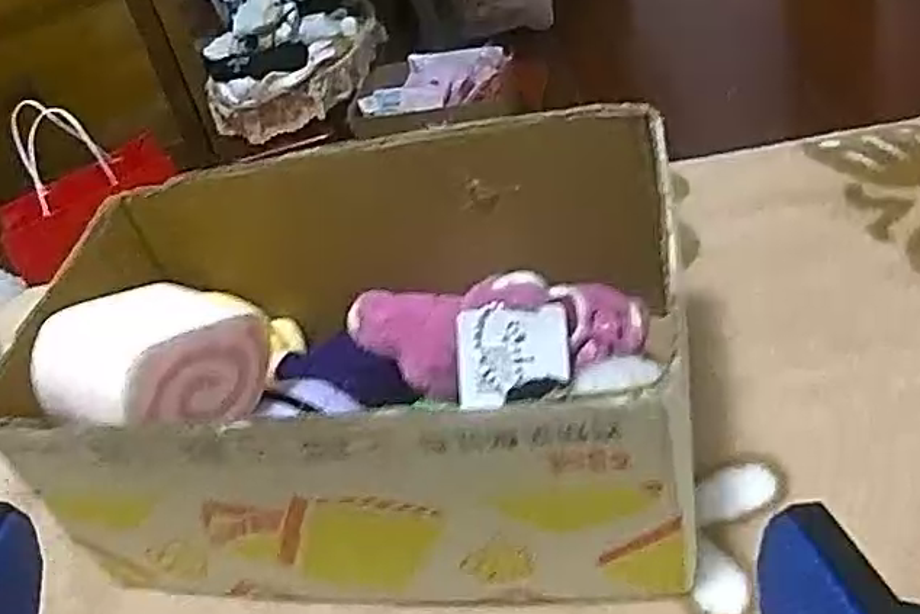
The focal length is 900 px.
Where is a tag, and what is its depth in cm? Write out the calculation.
Position in the image: (492, 333)
Edge pixels: (456, 357), (569, 353)
Size in the image = sqrt((569 - 456)^2 + (357 - 353)^2) = 113 px
Real size ≈ 4.1 cm
Depth = focal length * real size / size in the image = 900 * 4.1 / 113 = 32.7 cm
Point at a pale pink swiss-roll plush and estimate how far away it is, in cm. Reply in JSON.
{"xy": [147, 373], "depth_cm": 27.7}
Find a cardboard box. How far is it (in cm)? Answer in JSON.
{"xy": [378, 500], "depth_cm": 26.9}
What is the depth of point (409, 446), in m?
0.247
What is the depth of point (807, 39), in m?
1.472
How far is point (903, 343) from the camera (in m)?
0.328
